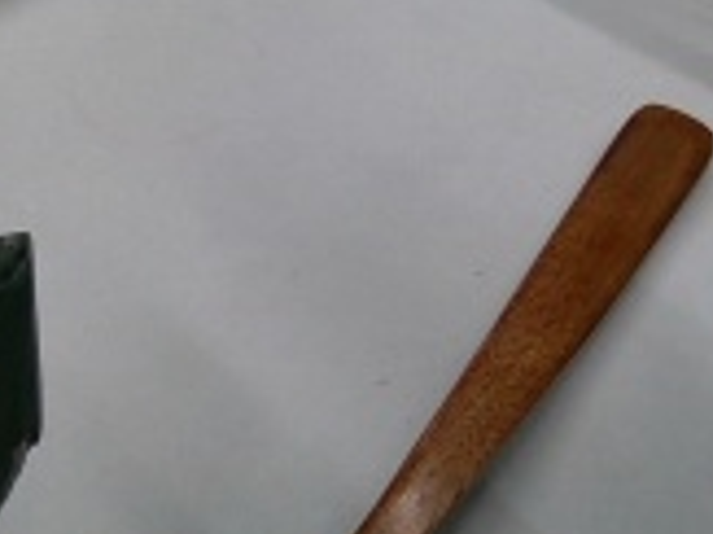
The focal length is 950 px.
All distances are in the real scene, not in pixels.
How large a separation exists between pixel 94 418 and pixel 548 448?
68mm

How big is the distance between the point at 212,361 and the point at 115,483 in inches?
0.94

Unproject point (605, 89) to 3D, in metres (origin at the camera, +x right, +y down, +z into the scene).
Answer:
(0.048, -0.034, 0.184)

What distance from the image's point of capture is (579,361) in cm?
14.9

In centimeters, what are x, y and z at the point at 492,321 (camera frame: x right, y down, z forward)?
(2.1, 0.8, 15.3)

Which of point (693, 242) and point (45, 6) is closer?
point (693, 242)

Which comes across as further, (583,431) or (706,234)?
(706,234)

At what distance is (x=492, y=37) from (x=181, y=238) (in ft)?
0.254

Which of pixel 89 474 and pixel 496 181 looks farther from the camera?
pixel 496 181

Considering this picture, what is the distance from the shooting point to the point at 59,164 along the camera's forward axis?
0.176 m

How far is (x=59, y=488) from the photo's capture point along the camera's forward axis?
0.138 metres

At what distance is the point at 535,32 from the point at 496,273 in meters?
0.062

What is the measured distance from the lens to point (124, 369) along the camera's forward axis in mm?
149

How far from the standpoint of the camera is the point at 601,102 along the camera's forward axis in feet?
0.596

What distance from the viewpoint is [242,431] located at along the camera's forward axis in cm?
14.3

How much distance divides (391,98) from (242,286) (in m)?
0.051

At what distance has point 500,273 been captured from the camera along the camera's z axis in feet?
0.521

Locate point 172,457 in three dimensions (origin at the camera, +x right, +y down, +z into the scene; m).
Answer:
(-0.027, 0.028, 0.140)

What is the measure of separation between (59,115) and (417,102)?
2.77 inches

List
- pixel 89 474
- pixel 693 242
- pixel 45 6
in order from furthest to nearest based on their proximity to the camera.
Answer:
pixel 45 6 > pixel 693 242 > pixel 89 474

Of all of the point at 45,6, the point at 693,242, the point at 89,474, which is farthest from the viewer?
the point at 45,6

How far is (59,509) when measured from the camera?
0.446 feet

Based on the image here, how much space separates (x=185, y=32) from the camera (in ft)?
0.648
